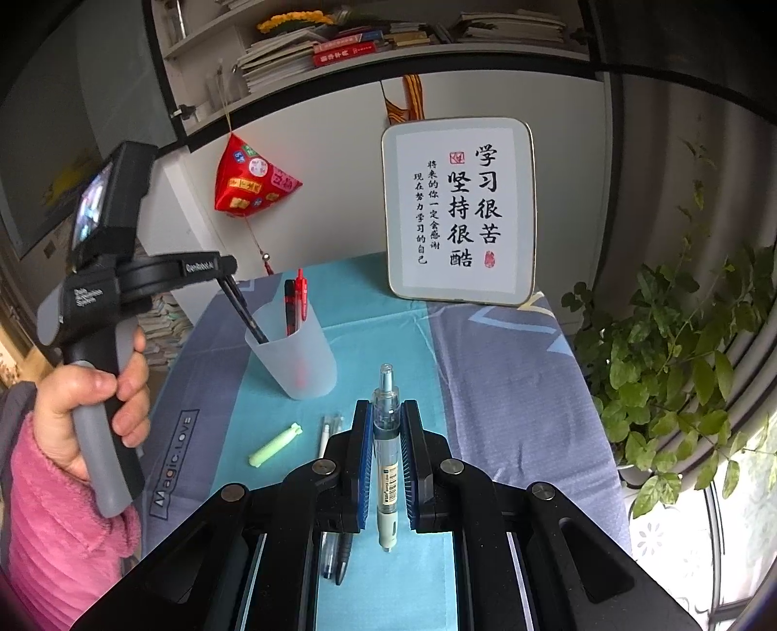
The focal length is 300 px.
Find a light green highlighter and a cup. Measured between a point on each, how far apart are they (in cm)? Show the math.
Light green highlighter: pixel (257, 458), depth: about 26.3 cm
Cup: pixel (300, 360), depth: about 27.7 cm
Offset in the image plane: about 11.2 cm
Depth offset = 27.7 - 26.3 = 1.4 cm
Straight-line distance = sqrt(offset in the image plane^2 + depth offset^2) = sqrt(11.2^2 + 1.4^2) = 11.3 cm
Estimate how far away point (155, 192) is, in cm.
53.5
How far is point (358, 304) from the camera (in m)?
0.419
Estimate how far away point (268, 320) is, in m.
0.301
